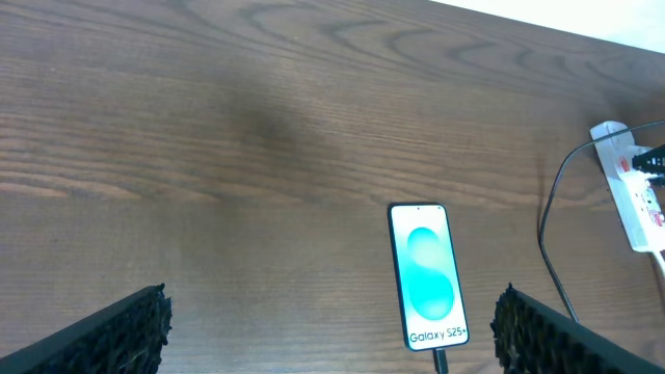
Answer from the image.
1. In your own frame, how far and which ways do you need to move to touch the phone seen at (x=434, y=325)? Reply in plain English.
In the tool frame, the phone is offset from the fingertips by 11 centimeters right, 22 centimeters down and 19 centimeters forward.
